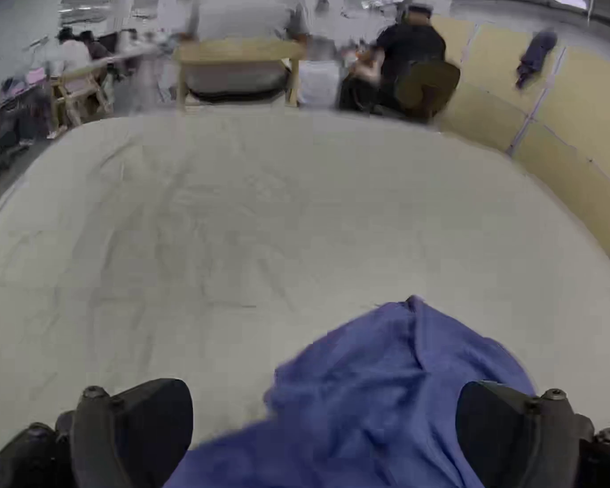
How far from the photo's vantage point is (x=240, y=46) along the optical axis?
67.6 centimetres

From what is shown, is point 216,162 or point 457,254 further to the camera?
point 216,162

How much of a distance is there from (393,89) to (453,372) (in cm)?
141.7

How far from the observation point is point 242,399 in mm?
187

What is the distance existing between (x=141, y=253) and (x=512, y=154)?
1946mm

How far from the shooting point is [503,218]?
17.80 inches

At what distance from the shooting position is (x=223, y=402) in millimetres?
183

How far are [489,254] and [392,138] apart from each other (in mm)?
460

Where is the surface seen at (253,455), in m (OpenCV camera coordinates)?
(-0.046, 0.168, 0.152)

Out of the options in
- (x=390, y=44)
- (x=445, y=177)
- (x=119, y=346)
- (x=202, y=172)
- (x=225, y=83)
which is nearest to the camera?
(x=119, y=346)

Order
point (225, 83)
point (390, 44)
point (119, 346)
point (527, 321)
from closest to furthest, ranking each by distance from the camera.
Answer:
point (119, 346) < point (527, 321) < point (225, 83) < point (390, 44)

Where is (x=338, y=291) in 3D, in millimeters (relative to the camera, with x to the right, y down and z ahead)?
(37, 53, 278)

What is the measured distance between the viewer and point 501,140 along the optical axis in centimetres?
131.7

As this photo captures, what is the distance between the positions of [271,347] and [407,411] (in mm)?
143

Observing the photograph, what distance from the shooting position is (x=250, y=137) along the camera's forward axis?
55.2 centimetres

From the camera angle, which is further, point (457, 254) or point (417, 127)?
point (417, 127)

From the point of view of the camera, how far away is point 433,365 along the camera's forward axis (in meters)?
0.21

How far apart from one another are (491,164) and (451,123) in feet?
4.81

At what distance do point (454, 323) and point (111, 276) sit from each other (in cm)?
41.7

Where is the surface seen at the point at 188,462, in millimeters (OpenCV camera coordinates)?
(-101, 174, 140)

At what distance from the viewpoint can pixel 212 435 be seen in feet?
0.53

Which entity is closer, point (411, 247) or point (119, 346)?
point (119, 346)

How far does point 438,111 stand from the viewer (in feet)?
4.06
